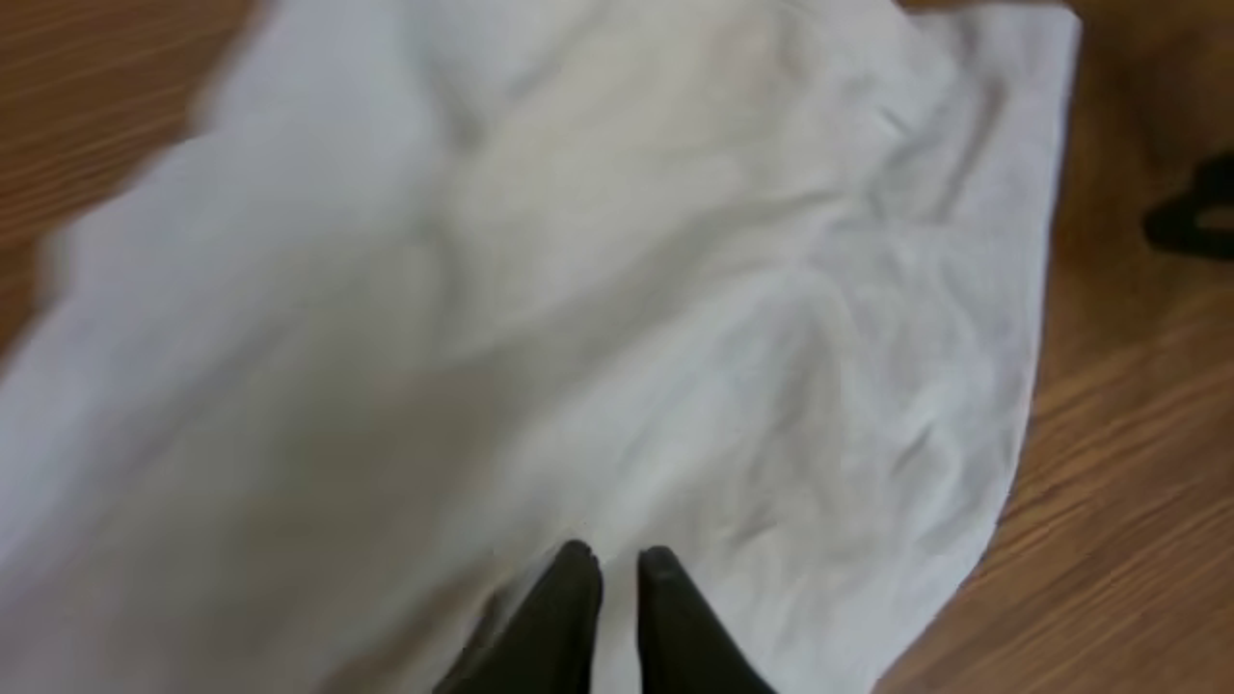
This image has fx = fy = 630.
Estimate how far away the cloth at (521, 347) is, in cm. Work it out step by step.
Real size ≈ 37.4 cm
Edges: (18, 347), (1038, 347)
Apparent size = 1038 - 18 = 1020 px
Depth = focal length × real size / apparent size = 630 × 37.4 / 1020 = 23.1 cm
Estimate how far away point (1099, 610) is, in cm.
26.6
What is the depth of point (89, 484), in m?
0.194
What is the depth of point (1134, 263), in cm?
28.0
